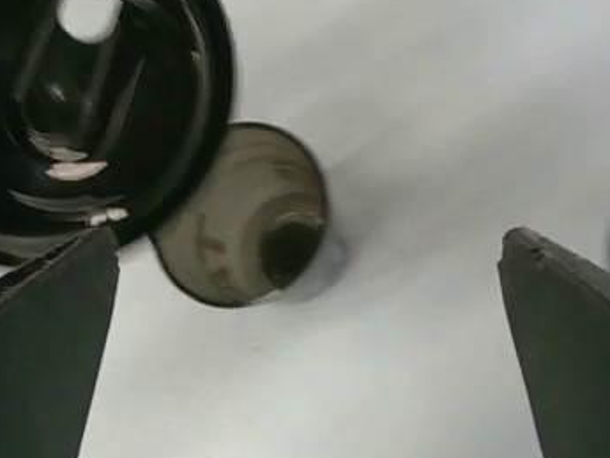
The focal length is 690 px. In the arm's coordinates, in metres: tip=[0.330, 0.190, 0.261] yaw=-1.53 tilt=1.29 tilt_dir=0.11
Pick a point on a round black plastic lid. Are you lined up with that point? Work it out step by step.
Round black plastic lid: pixel (59, 7)
Where the gripper would land, going straight down: (419, 364)
Offset right in the image ≈ -0.063 m
Offset up in the image ≈ 0.064 m
Image right, in the arm's axes = (cos(yaw), sin(yaw)) = (cos(-1.53), sin(-1.53)) = (0.041, -0.999)
Image up, in the arm's axes = (-sin(yaw), cos(yaw)) = (0.999, 0.041)
Move = offset right · image right + offset up · image up = -0.063 · (0.041, -0.999) + 0.064 · (0.999, 0.041) = (0.061, 0.066) m
New position = tip + move = (0.330, 0.190) + (0.061, 0.066) = (0.391, 0.256) m
Length of the move = √(0.061² + 0.066²) = 0.090 m
Lined up (within 0.02 m)? 0.090 ≥ 0.02, so no
